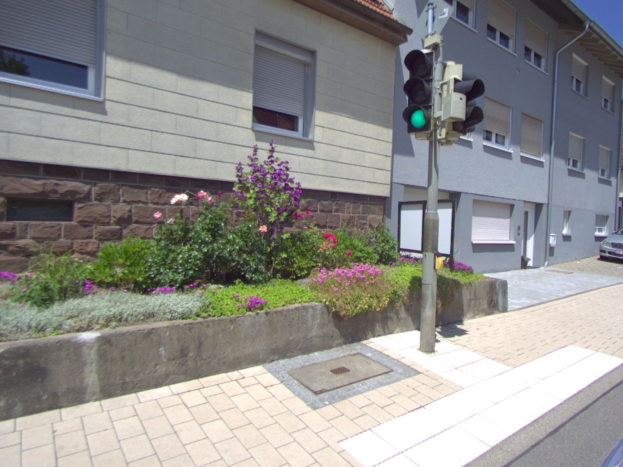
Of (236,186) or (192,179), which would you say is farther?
(192,179)

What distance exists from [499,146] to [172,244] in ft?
31.8

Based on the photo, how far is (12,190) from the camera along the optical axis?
4684 millimetres

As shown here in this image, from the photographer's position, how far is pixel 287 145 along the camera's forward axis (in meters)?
6.74

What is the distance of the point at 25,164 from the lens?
4.73 m

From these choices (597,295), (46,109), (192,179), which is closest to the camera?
(46,109)

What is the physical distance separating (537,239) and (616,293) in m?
4.99

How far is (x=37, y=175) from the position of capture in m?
4.83

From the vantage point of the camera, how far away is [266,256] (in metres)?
5.01

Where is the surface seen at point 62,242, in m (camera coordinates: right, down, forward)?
(-3.04, 0.10, 4.97)

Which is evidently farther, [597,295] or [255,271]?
[597,295]

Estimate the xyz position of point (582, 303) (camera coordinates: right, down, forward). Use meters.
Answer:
(5.02, 1.25, 7.11)

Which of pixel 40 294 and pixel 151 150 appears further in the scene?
pixel 151 150

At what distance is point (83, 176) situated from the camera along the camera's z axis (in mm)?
5109

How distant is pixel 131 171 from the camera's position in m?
5.40

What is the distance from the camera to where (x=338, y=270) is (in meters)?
5.05

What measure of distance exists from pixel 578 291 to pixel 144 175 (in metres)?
8.74

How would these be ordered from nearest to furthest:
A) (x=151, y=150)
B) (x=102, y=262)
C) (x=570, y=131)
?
(x=102, y=262) → (x=151, y=150) → (x=570, y=131)

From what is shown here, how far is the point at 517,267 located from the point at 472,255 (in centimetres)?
246

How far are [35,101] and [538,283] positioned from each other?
10101mm

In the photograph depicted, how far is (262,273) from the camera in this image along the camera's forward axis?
4.69 meters

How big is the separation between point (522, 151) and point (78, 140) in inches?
455

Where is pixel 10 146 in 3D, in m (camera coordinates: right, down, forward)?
(-3.41, -0.95, 4.63)
